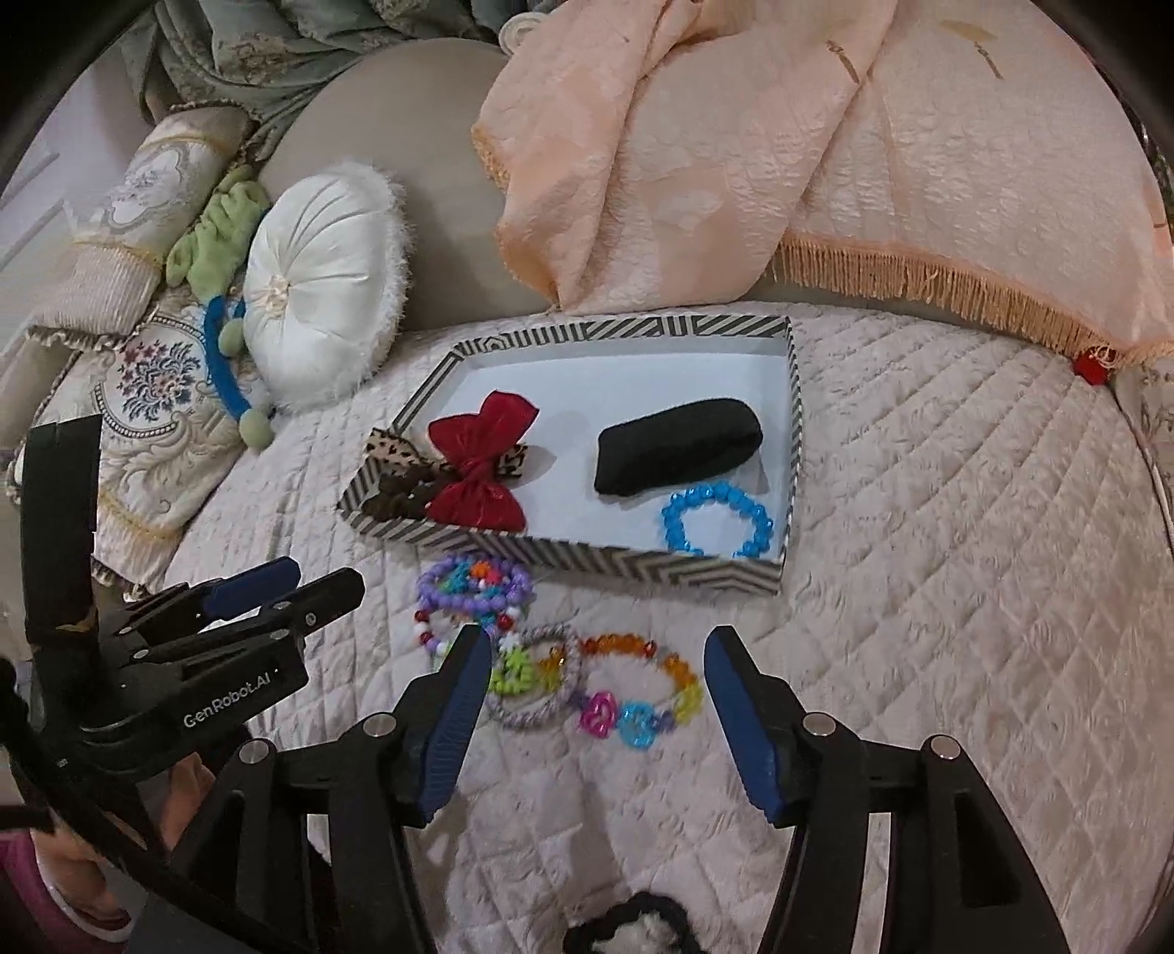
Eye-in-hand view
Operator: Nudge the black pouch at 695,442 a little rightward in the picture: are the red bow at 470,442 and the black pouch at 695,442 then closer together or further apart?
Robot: further apart
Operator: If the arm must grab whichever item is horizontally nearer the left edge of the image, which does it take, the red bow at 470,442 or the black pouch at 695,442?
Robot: the red bow
